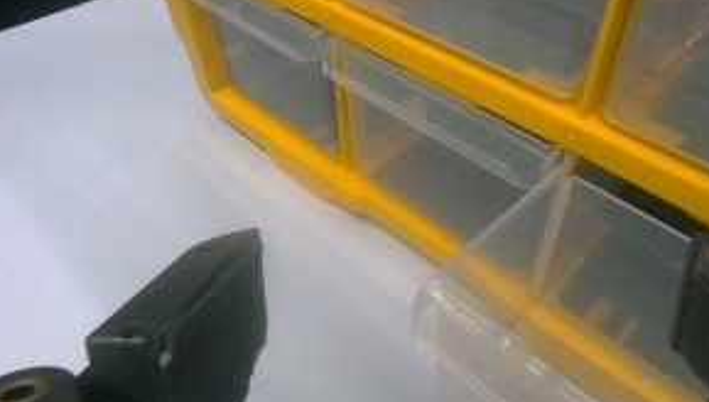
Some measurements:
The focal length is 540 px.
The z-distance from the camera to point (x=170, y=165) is 13.8 in.
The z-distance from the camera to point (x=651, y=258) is 6.5 in.
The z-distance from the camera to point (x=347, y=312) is 10.3 in.
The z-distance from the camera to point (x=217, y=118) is 15.1 in.
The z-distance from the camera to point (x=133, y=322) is 2.7 in.
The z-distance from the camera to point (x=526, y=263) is 7.9 in.
